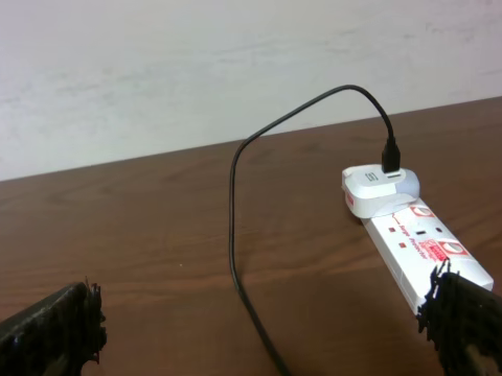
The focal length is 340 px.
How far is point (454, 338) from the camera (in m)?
0.077
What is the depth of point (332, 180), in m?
0.458
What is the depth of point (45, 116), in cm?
58.0
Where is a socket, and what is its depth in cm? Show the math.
Location: (415, 240)
Edge pixels: (392, 273), (455, 238)
Apparent size = √((455 - 392)² + (273 - 238)²) = 72 px
Real size ≈ 6.7 cm
Distance = focal length · real size / apparent size = 340 · 6.7 / 72 = 31.6 cm
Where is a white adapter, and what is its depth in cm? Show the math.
Location: (380, 192)
Edge pixels: (345, 194), (419, 185)
Apparent size = √((419 - 345)² + (194 - 185)²) = 75 px
Real size ≈ 7.6 cm
Distance = focal length · real size / apparent size = 340 · 7.6 / 75 = 34.5 cm
